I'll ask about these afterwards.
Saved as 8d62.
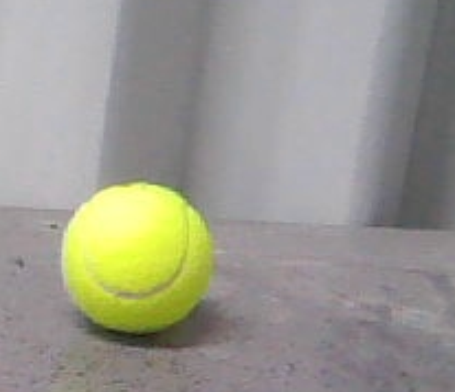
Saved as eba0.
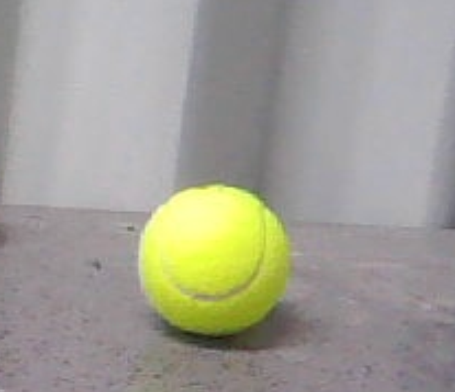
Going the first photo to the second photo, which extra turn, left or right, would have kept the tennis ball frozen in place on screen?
right

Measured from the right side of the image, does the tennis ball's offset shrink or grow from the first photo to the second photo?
shrink

